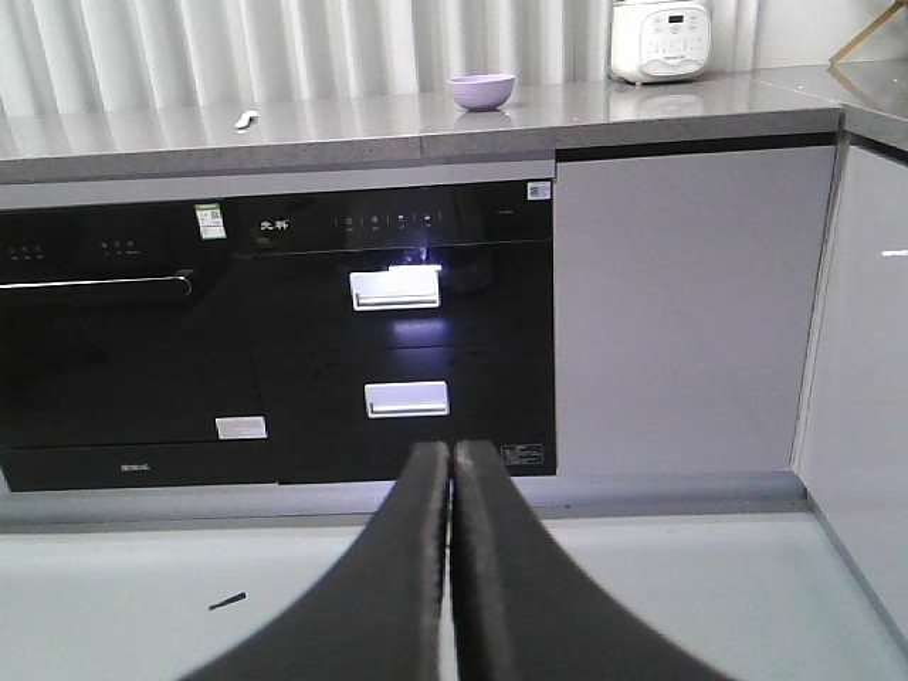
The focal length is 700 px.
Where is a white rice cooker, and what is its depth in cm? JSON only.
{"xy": [660, 36], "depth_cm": 147.9}
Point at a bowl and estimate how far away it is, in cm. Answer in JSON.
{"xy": [477, 92], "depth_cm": 132.4}
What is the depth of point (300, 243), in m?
1.269
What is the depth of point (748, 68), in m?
1.671
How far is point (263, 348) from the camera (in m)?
1.360
